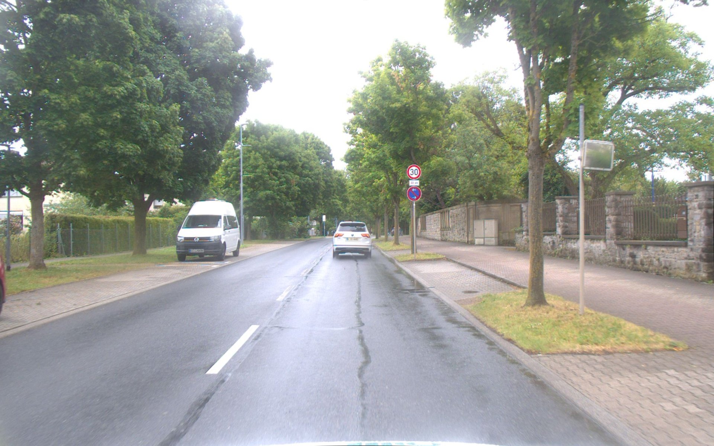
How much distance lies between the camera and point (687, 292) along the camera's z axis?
35.8 ft

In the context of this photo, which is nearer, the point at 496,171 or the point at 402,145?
the point at 402,145

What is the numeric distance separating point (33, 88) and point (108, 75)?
2076mm

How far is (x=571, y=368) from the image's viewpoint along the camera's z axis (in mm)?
6360

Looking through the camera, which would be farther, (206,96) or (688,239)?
(206,96)

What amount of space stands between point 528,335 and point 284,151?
152 feet

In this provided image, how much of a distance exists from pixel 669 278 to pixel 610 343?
7.15m

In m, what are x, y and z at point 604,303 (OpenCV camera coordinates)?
(4.16, 1.37, 10.32)

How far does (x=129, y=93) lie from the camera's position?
1712 cm

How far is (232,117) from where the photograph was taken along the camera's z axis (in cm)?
2821

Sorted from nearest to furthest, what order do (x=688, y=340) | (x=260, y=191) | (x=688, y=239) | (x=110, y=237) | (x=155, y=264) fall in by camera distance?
(x=688, y=340), (x=688, y=239), (x=155, y=264), (x=110, y=237), (x=260, y=191)

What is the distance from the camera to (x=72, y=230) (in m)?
29.5

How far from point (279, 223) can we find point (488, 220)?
3116 cm

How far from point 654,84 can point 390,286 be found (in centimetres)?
1727

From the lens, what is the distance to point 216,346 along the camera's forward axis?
743 cm

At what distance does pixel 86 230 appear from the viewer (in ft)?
102

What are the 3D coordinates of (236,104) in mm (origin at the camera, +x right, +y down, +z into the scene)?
(-5896, -5086, 28028)

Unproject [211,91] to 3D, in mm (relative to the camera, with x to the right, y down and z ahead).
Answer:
(-6464, -5184, 25576)

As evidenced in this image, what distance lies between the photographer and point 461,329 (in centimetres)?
878

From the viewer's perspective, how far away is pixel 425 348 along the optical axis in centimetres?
760

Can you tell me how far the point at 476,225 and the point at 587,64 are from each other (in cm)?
2581

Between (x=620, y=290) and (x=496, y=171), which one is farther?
(x=496, y=171)

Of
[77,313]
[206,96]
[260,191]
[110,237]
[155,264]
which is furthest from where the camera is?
[260,191]
